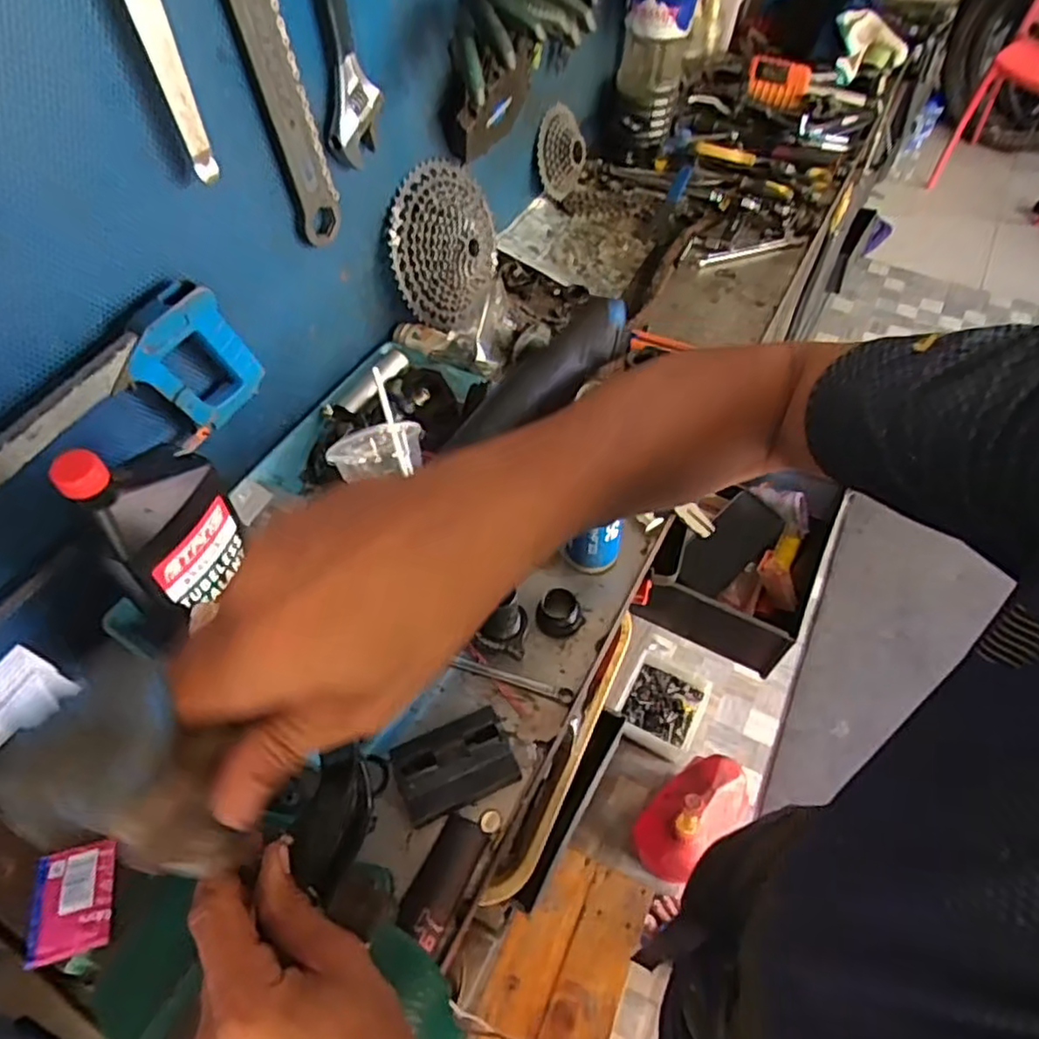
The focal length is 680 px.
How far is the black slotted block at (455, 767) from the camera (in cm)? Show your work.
Endpoints: (398, 792), (509, 741)
Actual span ≈ 10.1 cm
Span in the image = √((509 - 398)² + (792 - 741)²) = 122 px
Distance = focal length · actual span / span in the image = 680 · 10.1 / 122 = 56.3 cm
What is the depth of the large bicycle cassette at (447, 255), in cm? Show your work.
Endpoints: (433, 158), (451, 330)
Actual span ≈ 21.6 cm
Span in the image = √((451 - 433)² + (330 - 158)²) = 173 px
Distance = focal length · actual span / span in the image = 680 · 21.6 / 173 = 84.9 cm
